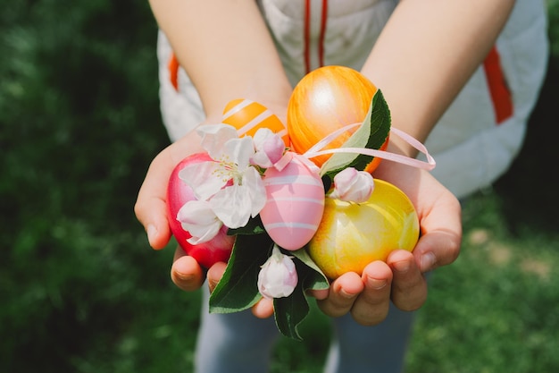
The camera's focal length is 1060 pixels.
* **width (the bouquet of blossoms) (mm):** 97
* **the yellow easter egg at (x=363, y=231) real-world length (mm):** 54
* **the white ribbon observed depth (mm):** 490
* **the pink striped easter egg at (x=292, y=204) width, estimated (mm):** 26
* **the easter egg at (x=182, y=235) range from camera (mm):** 521
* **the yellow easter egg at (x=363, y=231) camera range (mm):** 498
